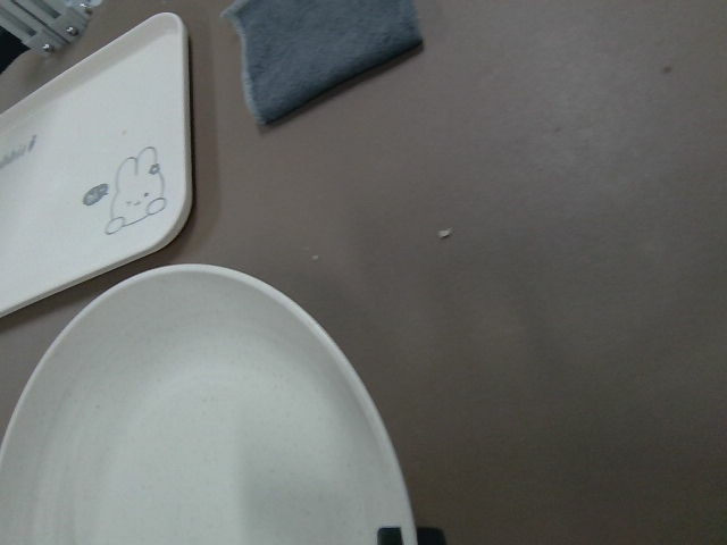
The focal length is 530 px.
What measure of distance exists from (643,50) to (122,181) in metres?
0.355

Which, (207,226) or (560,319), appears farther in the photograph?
(207,226)

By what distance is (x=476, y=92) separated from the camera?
0.943ft

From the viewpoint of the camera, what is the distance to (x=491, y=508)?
219mm

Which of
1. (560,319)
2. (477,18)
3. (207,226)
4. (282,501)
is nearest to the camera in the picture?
(282,501)

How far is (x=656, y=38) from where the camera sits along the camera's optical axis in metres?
0.252

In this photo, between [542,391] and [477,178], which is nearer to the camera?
[542,391]

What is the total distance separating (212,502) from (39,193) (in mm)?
358

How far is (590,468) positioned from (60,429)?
8.87 inches

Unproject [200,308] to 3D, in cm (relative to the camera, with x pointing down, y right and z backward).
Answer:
(1.6, -6.9, -21.9)

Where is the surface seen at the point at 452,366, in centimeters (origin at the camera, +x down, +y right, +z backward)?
(4.5, 4.1, -24.5)

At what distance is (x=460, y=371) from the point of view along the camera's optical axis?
0.243 metres

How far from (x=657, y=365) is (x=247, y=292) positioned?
166 millimetres

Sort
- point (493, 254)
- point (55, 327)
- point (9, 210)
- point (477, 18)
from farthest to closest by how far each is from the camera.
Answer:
point (9, 210), point (55, 327), point (477, 18), point (493, 254)

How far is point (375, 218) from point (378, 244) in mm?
16

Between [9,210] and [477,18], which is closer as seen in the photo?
[477,18]

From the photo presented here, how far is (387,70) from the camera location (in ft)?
1.052

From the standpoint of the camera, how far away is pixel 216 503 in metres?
0.214

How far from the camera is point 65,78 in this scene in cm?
47.9

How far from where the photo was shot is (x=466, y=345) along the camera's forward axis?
24.6 cm

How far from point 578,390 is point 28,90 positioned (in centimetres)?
57.0

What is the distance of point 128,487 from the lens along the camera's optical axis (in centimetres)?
23.1

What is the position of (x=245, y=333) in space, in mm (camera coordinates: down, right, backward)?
(26, -50, -223)
